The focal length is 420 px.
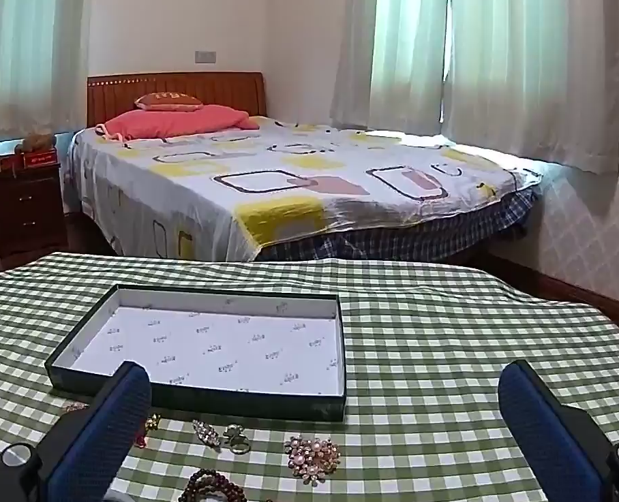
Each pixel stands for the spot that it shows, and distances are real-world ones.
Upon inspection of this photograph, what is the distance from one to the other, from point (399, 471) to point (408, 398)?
106 millimetres

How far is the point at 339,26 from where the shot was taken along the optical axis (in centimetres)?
240.9

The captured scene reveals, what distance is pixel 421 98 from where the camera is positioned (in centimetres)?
195.9

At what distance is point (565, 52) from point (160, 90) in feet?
7.911

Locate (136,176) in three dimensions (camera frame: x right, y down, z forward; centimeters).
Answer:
(-57.6, -24.7, 129.9)

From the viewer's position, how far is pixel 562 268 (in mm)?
1668

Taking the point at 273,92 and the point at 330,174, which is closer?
the point at 330,174

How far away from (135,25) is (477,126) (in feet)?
7.376

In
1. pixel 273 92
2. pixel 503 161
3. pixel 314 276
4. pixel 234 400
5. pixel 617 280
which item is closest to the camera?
pixel 234 400

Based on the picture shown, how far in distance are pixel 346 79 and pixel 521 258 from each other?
4.597 feet

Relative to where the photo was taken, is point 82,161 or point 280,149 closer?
point 280,149

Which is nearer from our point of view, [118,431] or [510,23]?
[118,431]

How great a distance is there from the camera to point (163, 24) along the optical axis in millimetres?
2497

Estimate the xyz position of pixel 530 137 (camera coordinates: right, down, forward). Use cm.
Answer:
(93.7, -48.5, 156.9)

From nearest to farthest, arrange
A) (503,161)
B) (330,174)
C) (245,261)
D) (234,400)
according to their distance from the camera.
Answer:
(234,400) → (245,261) → (330,174) → (503,161)

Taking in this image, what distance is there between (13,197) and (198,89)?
4.846 ft

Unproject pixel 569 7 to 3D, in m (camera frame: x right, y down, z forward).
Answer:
(1.073, -1.020, 1.285)

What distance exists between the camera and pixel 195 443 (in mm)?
359

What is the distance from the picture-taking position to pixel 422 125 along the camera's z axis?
6.584 feet

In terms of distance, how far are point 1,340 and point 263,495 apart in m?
0.437

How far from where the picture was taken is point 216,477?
0.317 meters

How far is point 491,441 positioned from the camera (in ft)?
1.175

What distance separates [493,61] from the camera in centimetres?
162.9
